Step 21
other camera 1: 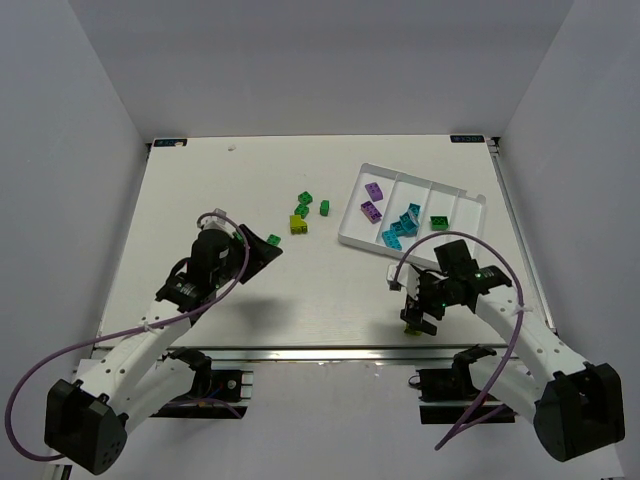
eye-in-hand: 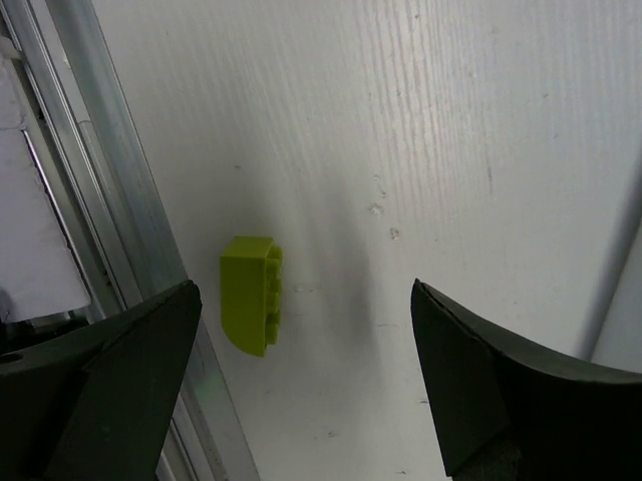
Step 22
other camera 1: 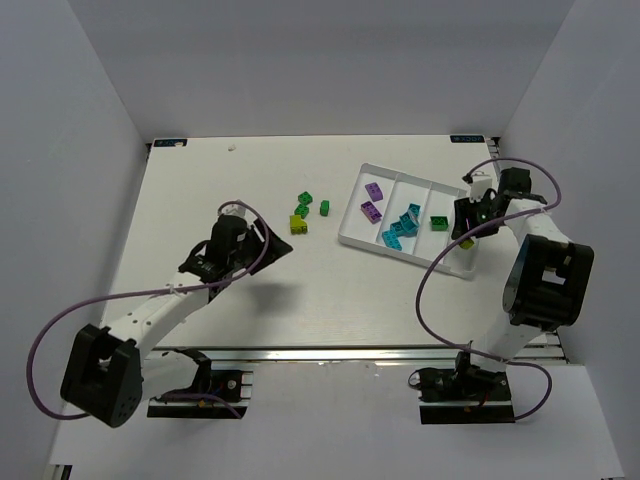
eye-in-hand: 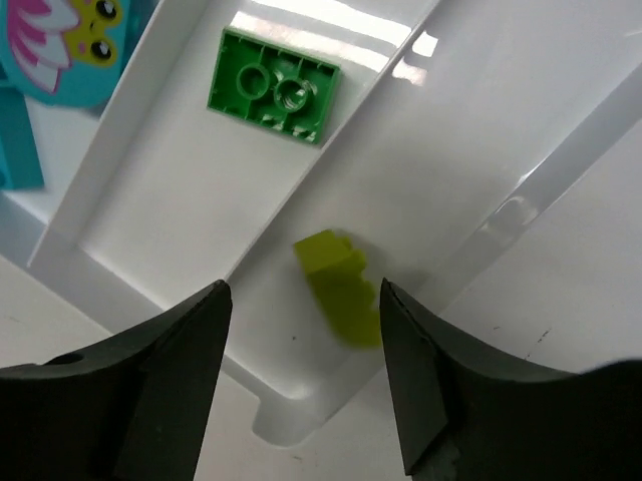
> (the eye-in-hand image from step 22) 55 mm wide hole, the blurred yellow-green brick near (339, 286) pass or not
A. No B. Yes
B.
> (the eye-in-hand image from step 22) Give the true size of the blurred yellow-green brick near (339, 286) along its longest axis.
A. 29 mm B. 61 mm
B.
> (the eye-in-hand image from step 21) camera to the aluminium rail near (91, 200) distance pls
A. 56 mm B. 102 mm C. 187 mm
C.
